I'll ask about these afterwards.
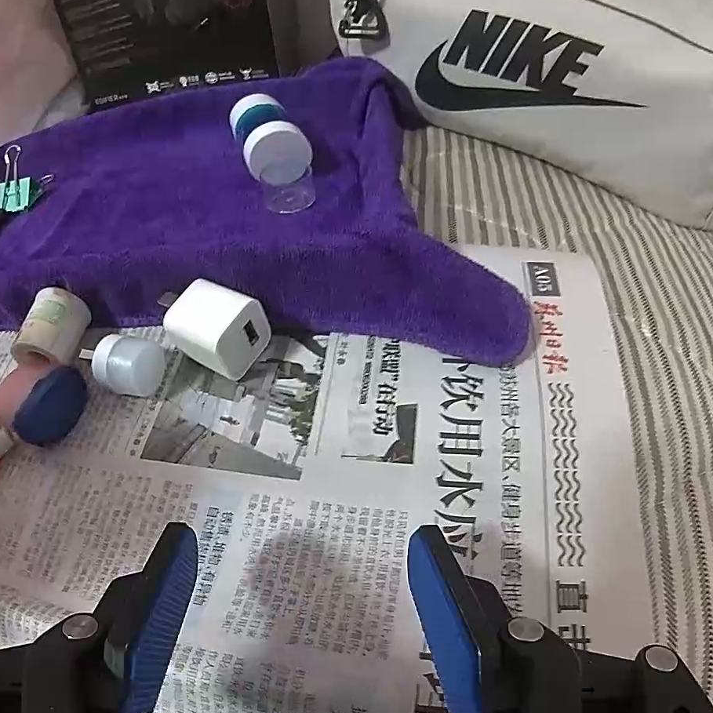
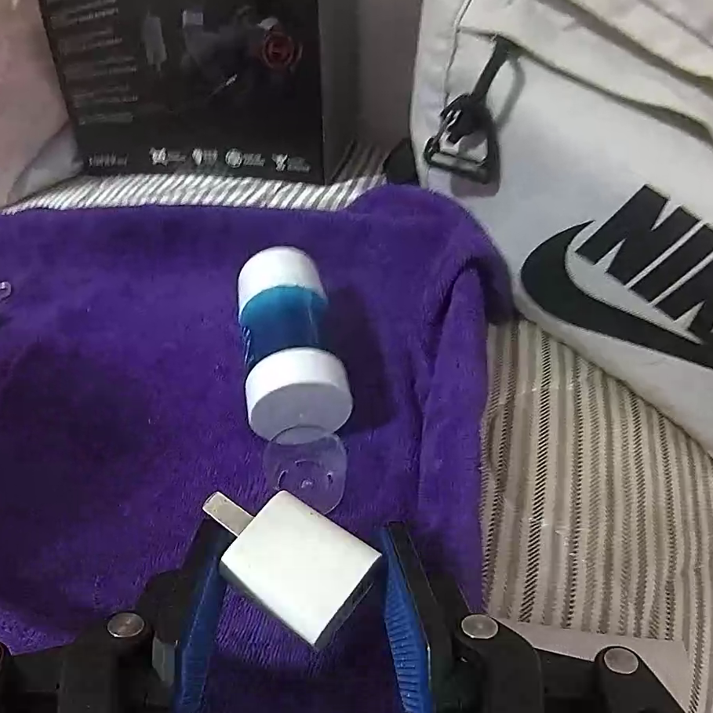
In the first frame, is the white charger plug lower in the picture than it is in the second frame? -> No
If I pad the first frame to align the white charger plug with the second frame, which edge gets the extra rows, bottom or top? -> Top
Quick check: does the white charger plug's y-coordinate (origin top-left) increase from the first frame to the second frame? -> Yes
